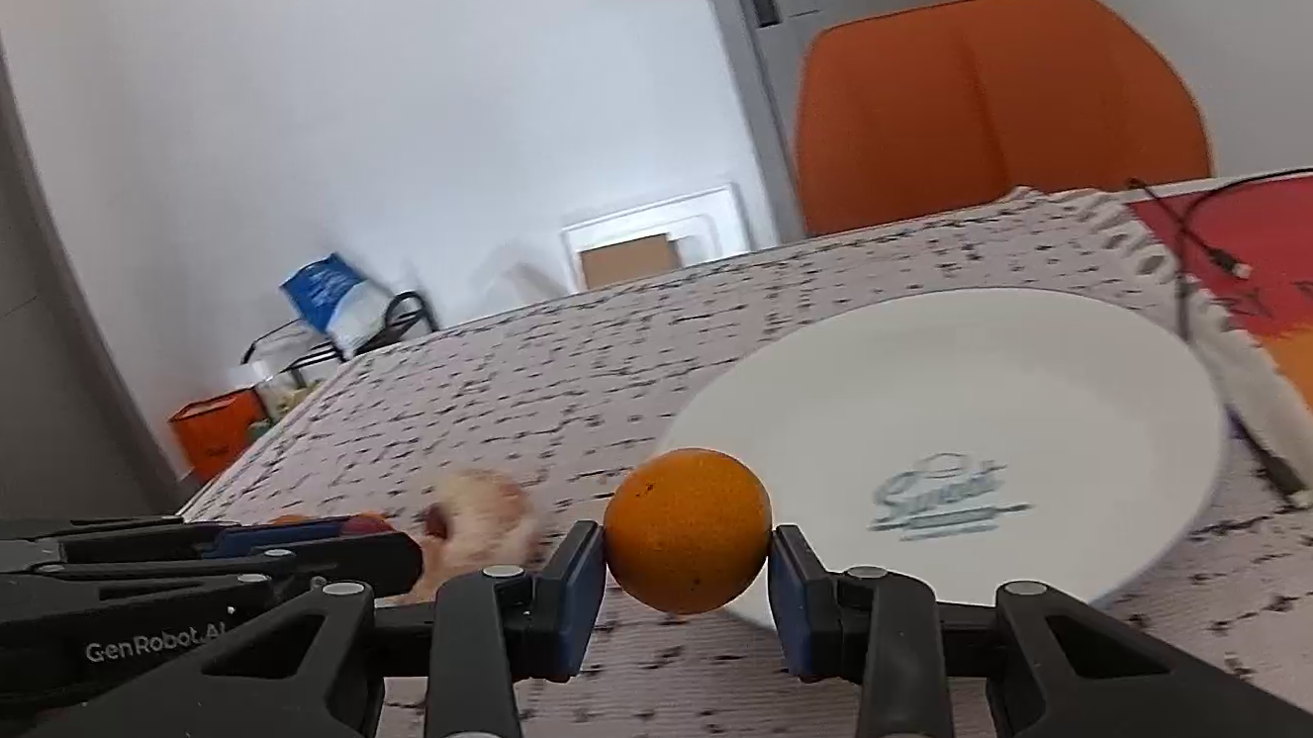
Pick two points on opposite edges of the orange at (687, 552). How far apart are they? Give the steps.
Real span ≈ 3.3 cm
Endpoints: (687, 449), (687, 614)
Span in pixels = 614 - 449 = 165 px
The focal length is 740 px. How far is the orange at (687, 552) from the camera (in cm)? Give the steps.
Depth = focal length · real span / span in pixels = 740 · 3.3 / 165 = 14.8 cm
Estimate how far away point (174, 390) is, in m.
2.381
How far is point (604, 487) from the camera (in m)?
0.343
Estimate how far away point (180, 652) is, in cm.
11.7
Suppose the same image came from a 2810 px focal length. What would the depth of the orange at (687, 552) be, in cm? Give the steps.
Depth = focal length · real span / span in pixels = 2810 · 3.3 / 165 = 56.2 cm
